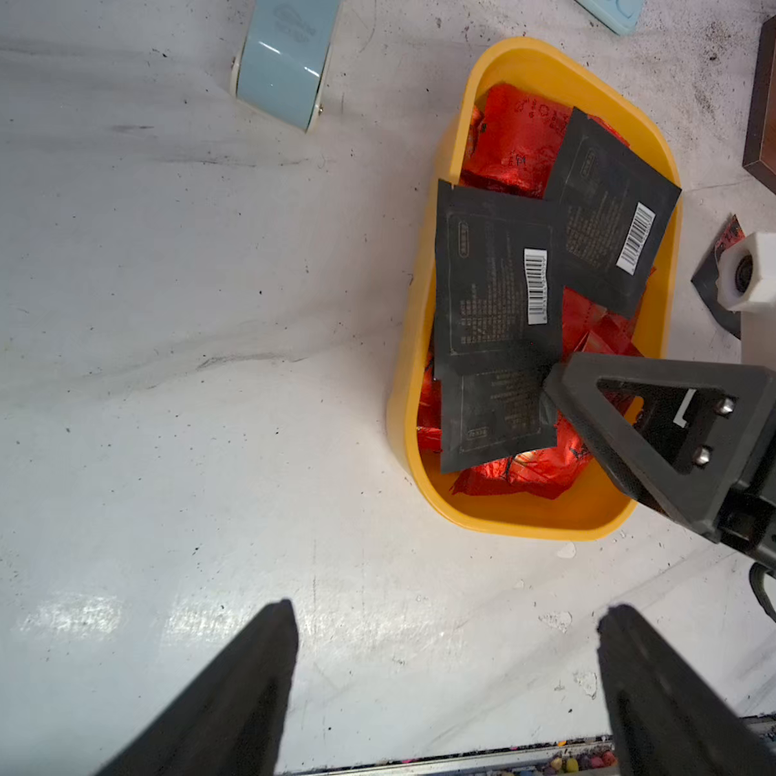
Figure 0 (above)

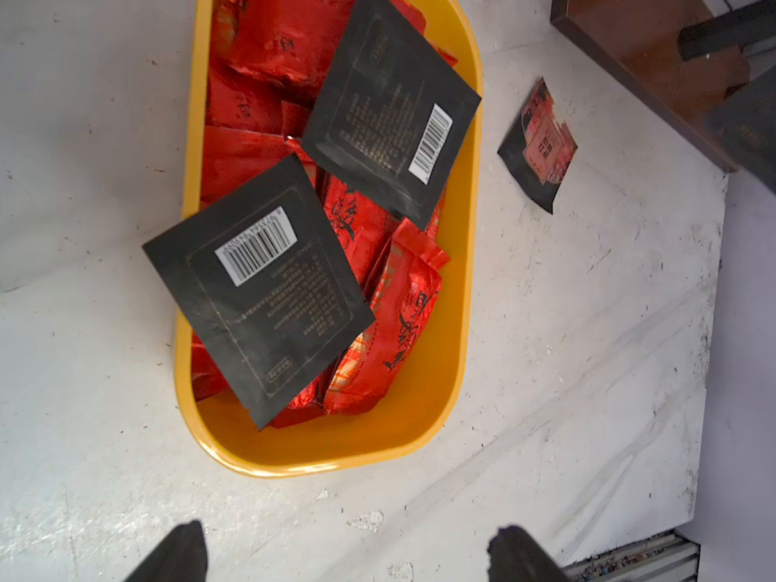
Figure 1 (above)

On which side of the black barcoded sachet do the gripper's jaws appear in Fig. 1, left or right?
Right
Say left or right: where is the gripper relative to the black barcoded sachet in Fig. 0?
Left
